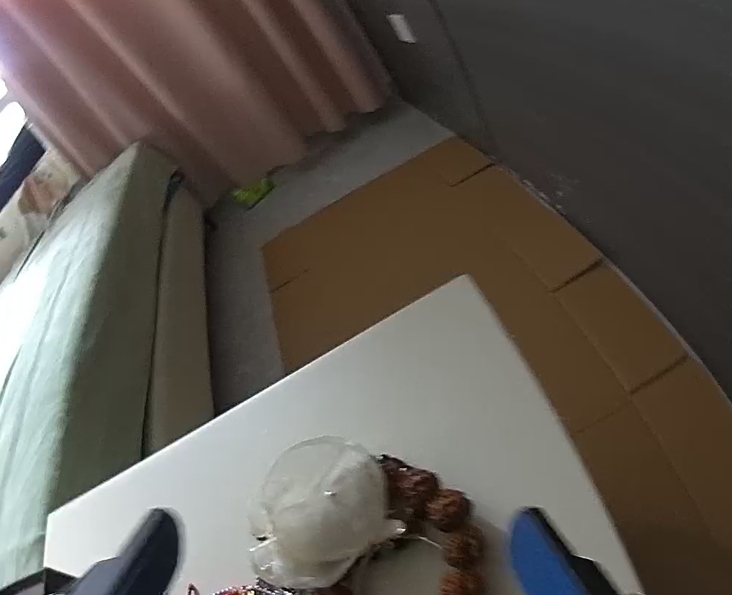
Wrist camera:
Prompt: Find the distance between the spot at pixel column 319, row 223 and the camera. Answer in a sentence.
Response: Along the camera's viewing axis, the spot at pixel column 319, row 223 is 1263 mm out.

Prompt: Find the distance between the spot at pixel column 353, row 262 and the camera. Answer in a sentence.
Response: Along the camera's viewing axis, the spot at pixel column 353, row 262 is 1080 mm out.

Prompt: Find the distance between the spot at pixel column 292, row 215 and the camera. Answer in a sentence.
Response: Along the camera's viewing axis, the spot at pixel column 292, row 215 is 1373 mm out.

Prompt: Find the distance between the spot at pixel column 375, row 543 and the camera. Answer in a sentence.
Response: Along the camera's viewing axis, the spot at pixel column 375, row 543 is 173 mm out.

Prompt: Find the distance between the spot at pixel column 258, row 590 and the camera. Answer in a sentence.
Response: Along the camera's viewing axis, the spot at pixel column 258, row 590 is 182 mm out.

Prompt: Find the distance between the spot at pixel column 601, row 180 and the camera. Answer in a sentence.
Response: Along the camera's viewing axis, the spot at pixel column 601, row 180 is 643 mm out.

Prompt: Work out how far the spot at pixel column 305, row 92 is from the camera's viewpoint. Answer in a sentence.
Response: The spot at pixel column 305, row 92 has a depth from the camera of 1401 mm.

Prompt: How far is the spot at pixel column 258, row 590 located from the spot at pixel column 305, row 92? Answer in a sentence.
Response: The distance separating the spot at pixel column 258, row 590 and the spot at pixel column 305, row 92 is roughly 1484 mm.

